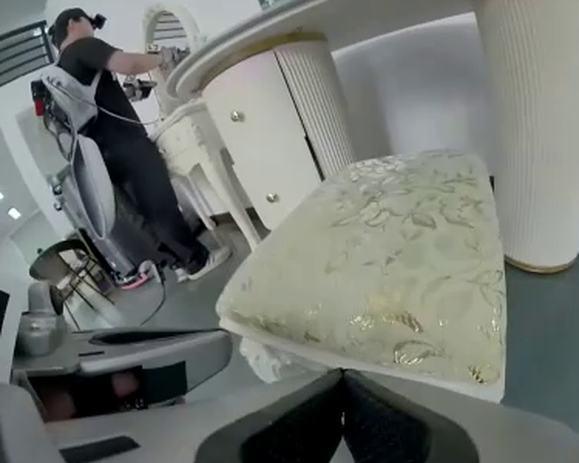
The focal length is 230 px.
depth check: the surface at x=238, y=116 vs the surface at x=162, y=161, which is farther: Checking the surface at x=238, y=116 against the surface at x=162, y=161, the farther from the camera turns out to be the surface at x=162, y=161.
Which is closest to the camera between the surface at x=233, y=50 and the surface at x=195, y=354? Depth-wise, of the surface at x=233, y=50 and the surface at x=195, y=354, the nearer is the surface at x=195, y=354.
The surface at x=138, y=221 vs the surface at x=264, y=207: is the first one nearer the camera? No.
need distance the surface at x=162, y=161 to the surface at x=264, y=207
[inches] The direct distance between the surface at x=162, y=161 and the surface at x=264, y=207 works out to 28.8 inches.
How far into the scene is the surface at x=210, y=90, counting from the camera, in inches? The scene depth at the surface at x=210, y=90 is 22.4 inches.
